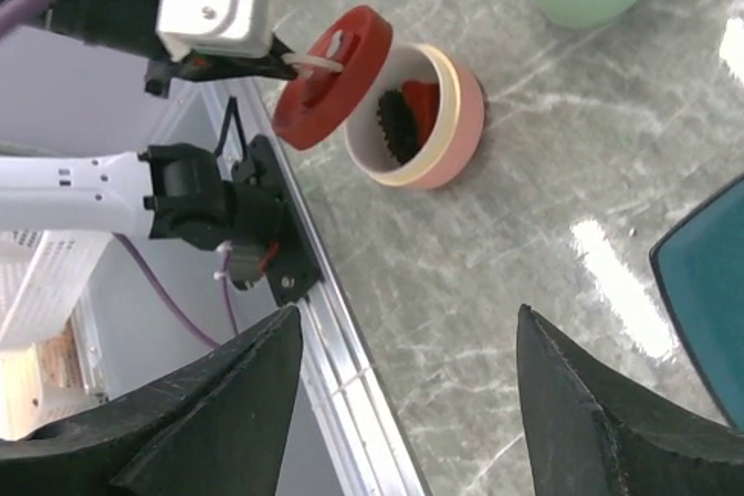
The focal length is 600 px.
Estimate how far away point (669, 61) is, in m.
0.40
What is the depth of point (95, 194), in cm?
49.9
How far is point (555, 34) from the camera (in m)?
0.45
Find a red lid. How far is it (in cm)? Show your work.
Location: (318, 99)
Edge pixels: (286, 141), (379, 17)
Size in the image = √((379 - 286)² + (141 - 17)²) = 155 px
Real size ≈ 10.9 cm
Depth = focal length · real size / size in the image = 600 · 10.9 / 155 = 42.2 cm
